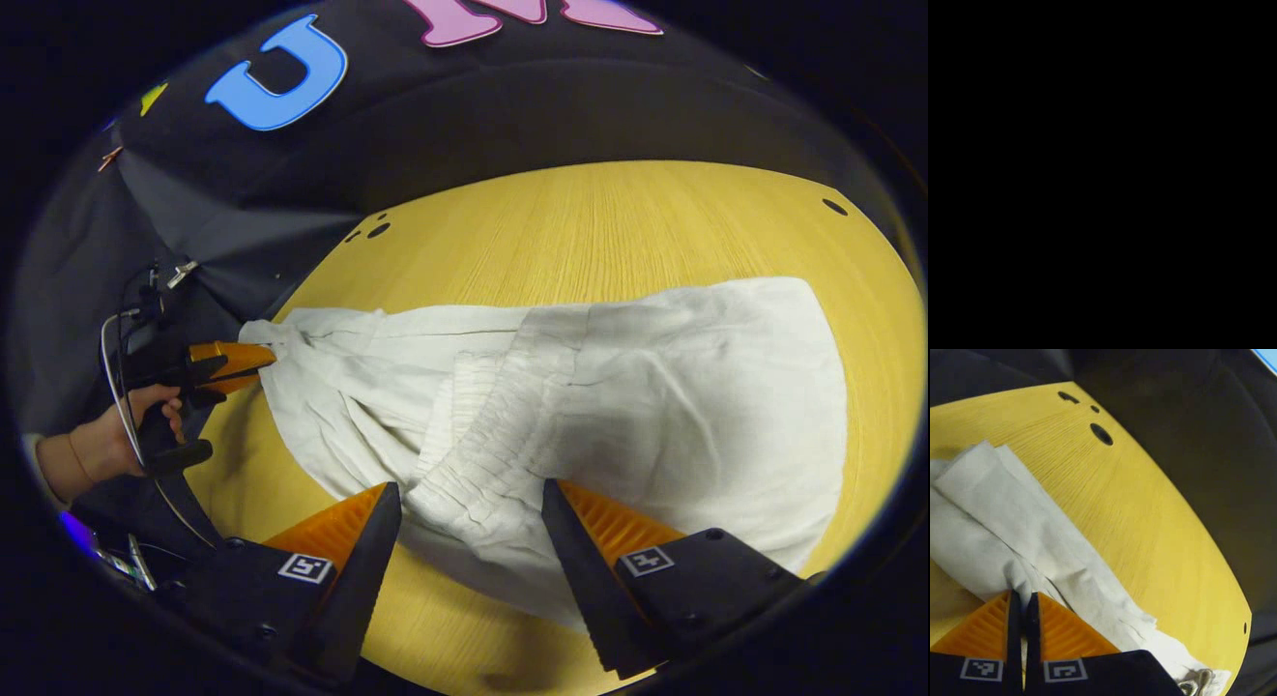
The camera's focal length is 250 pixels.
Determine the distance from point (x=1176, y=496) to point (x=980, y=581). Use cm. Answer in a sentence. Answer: I'd say 44.0 cm.
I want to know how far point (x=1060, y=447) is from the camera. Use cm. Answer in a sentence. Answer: It's roughly 28.2 cm from the lens.
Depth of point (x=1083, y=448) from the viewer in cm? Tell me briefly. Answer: About 31.7 cm.
